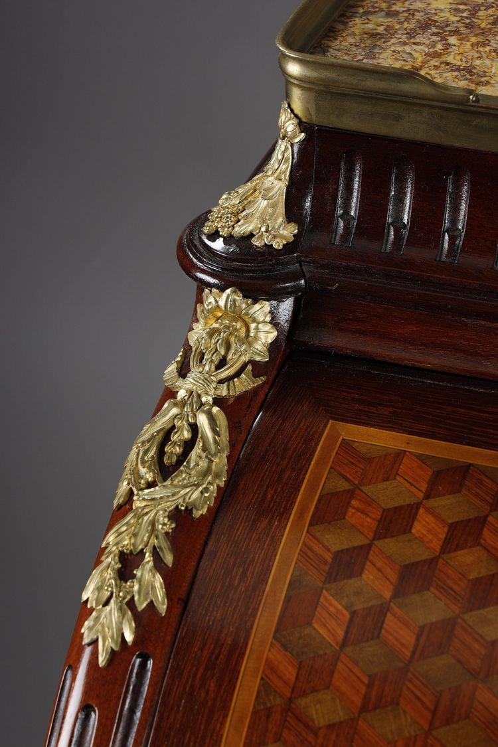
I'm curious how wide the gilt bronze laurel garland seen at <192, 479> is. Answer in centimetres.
4.5 cm

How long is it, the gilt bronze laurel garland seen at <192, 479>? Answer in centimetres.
18.5 cm

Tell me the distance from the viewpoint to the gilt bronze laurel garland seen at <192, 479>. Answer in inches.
26.0 in

